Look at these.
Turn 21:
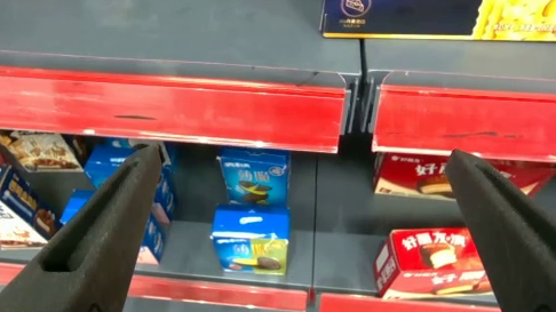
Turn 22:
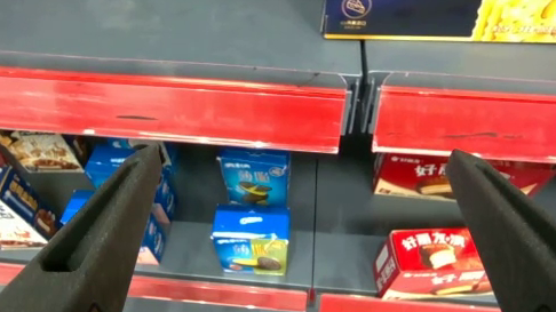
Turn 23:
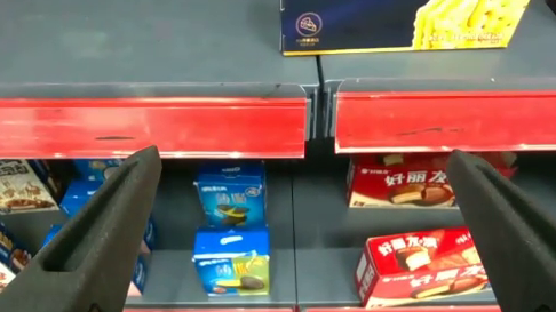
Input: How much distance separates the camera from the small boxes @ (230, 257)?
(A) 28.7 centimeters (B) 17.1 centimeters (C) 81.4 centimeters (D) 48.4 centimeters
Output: D
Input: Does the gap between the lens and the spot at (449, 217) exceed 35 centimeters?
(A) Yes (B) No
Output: A
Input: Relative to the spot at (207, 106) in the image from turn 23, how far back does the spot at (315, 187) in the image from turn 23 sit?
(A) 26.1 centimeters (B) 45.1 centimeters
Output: B
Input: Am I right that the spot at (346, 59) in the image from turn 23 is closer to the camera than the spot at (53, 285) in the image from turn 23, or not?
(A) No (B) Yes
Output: A
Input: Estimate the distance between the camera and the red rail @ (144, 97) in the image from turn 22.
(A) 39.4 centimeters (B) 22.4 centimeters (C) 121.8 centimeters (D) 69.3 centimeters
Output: B
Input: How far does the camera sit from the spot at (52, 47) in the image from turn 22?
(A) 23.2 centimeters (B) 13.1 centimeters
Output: A
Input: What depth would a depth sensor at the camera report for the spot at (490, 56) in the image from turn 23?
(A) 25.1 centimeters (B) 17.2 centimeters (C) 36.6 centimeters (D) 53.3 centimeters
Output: A
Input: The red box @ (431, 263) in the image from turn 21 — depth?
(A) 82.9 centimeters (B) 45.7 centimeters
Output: B
